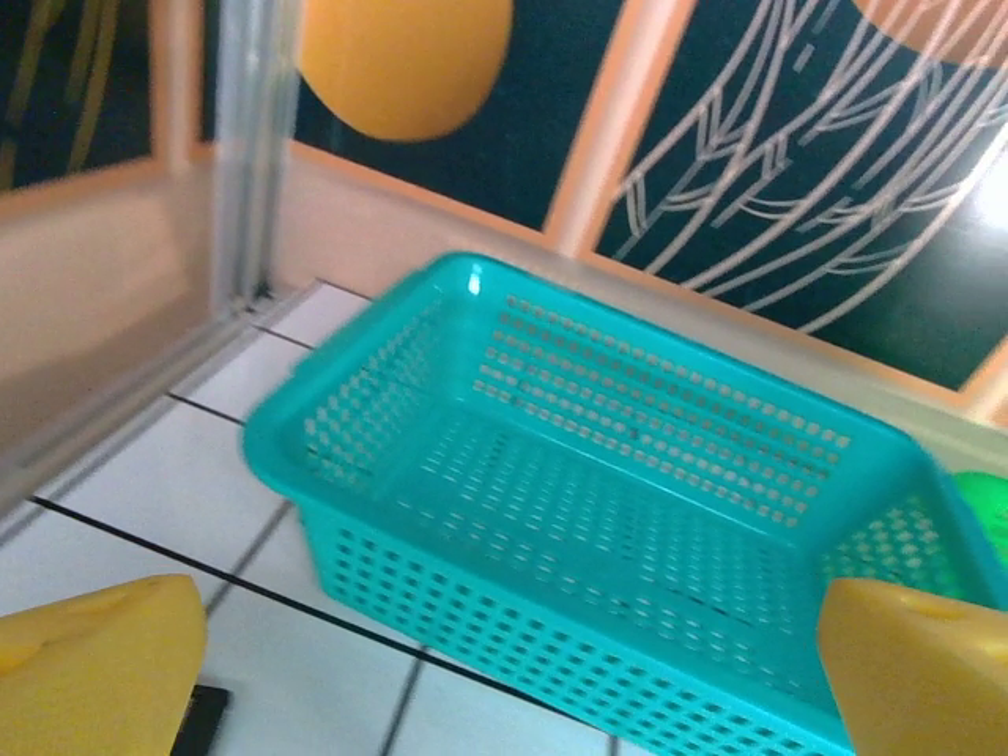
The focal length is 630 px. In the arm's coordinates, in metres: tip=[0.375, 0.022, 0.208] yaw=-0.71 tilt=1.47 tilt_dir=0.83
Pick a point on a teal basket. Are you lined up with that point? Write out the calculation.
Teal basket: pixel (630, 473)
Spot straight below the gripper: below the image
Gap right in the image ~ 0.155 m
Gap up in the image ~ 0.286 m
Image right, in the arm's axes = (cos(yaw), sin(yaw)) = (cos(-0.71), sin(-0.71)) = (0.758, -0.652)
Image up, in the arm's axes = (-sin(yaw), cos(yaw)) = (0.652, 0.758)
Move = gap right * image right + gap up * image up = 0.155 * (0.758, -0.652) + 0.286 * (0.652, 0.758) = (0.304, 0.116) m
New position = tip + move = (0.375, 0.022) + (0.304, 0.116) = (0.679, 0.138) m
Distance to move = sqrt(0.304**2 + 0.116**2) = 0.325 m
Lined up (within 0.02 m)? 0.325 >= 0.02, so no
